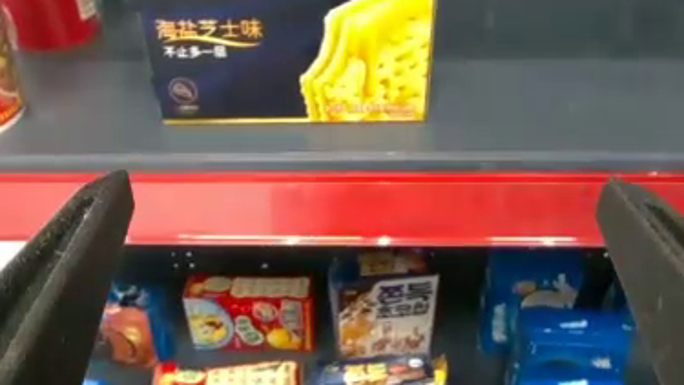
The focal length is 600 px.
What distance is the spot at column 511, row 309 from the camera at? Around 27.3 inches.
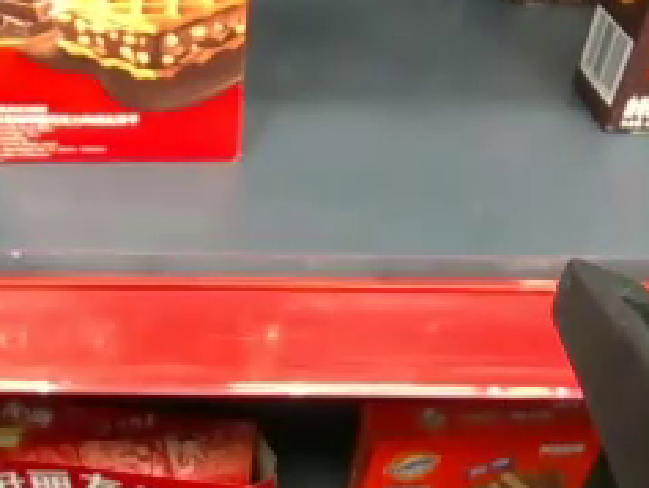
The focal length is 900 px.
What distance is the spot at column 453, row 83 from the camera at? Around 15.0 inches.
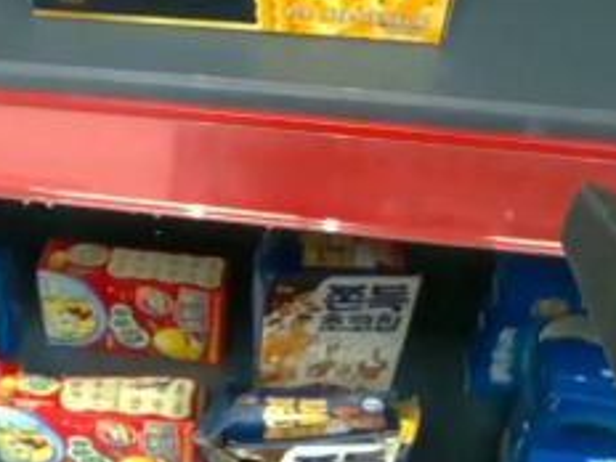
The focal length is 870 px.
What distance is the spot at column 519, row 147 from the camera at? Around 12.5 inches.
